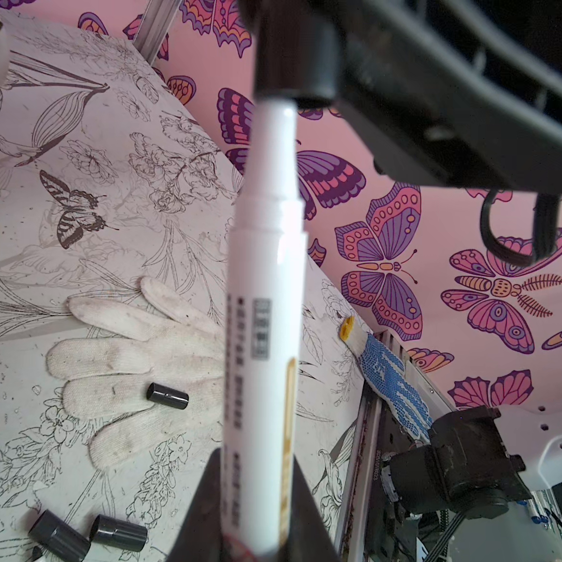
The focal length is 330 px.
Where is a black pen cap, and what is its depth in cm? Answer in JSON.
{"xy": [112, 532], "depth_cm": 20.6}
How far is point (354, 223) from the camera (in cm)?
62.5
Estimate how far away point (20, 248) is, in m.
0.28
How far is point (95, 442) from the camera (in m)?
0.23
